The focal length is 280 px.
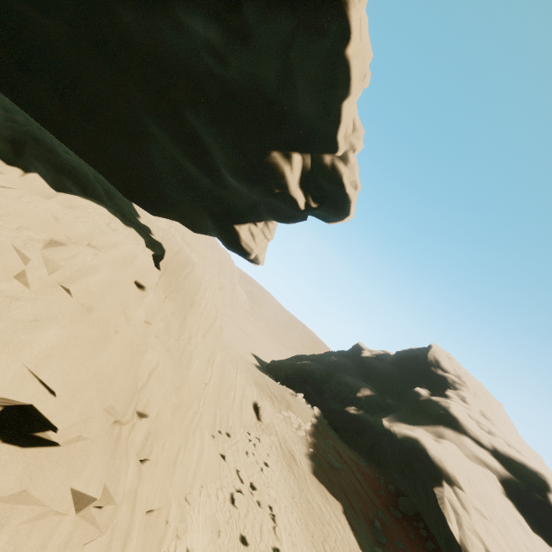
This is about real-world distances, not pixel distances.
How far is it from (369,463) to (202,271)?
81.2ft

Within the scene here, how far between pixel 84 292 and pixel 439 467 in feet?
89.6

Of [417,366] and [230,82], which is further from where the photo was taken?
[417,366]

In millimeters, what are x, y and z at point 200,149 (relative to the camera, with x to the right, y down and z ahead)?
(-2484, -4160, 9086)

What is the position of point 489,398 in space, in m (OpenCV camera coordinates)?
(29.10, 16.75, 37.62)

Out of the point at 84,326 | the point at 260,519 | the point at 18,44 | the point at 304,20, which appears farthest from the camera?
the point at 260,519

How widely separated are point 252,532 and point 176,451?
5.31m

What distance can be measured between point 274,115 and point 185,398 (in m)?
11.7

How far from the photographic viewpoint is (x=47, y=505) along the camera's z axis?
3850mm

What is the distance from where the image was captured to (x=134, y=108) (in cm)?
855

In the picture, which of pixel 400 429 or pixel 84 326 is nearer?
pixel 84 326

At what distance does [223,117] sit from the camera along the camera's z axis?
803 cm

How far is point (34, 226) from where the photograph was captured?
5.72 m

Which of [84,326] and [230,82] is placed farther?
[230,82]

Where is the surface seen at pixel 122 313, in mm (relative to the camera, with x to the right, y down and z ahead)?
(-3711, 904, 6652)

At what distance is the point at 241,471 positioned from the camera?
49.6 feet

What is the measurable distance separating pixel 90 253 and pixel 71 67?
581cm

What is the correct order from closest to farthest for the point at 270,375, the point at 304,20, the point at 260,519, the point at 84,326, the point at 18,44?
the point at 84,326 → the point at 304,20 → the point at 18,44 → the point at 260,519 → the point at 270,375

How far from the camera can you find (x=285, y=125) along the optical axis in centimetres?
822

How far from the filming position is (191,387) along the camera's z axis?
41.9 feet

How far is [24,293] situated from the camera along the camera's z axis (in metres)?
4.39

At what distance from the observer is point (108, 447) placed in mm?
5133

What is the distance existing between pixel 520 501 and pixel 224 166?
33.8 metres
